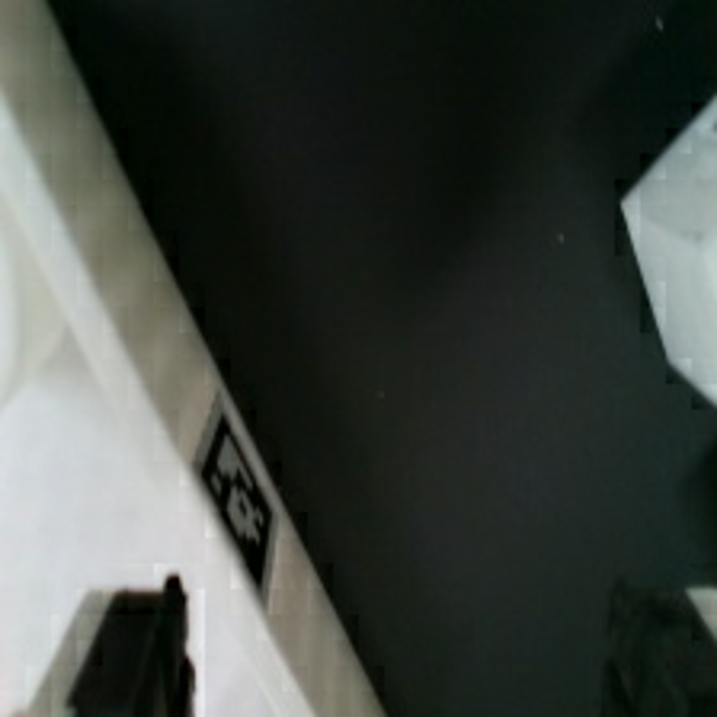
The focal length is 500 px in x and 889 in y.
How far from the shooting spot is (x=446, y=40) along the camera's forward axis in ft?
0.392

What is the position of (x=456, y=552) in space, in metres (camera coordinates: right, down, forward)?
(0.026, 0.032, 0.143)

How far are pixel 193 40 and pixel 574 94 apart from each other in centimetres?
9.0

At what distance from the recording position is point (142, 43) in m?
0.116

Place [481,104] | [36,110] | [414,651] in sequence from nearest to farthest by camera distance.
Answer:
[36,110] → [481,104] → [414,651]

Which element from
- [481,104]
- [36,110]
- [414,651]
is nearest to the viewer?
[36,110]

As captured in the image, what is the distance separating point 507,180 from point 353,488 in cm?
6.0

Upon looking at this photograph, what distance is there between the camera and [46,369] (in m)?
0.122

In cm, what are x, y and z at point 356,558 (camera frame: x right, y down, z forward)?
(-0.2, 3.2, 14.1)

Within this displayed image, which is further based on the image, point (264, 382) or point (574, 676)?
point (574, 676)

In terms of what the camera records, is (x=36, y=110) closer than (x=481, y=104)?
Yes

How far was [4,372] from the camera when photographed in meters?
0.116

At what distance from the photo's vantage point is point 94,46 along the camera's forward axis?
115 mm

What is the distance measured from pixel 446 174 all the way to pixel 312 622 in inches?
2.86

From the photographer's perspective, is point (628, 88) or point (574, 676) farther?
point (574, 676)

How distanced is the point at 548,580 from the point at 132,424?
0.373 ft

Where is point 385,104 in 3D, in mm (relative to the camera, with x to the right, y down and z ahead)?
(5, -34, 121)

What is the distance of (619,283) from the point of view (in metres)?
0.132

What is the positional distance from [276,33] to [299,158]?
0.054 feet

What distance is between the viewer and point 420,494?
5.48 inches

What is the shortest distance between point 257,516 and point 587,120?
3.84 inches

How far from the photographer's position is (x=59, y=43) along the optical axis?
112mm

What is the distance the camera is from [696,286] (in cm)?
11.4
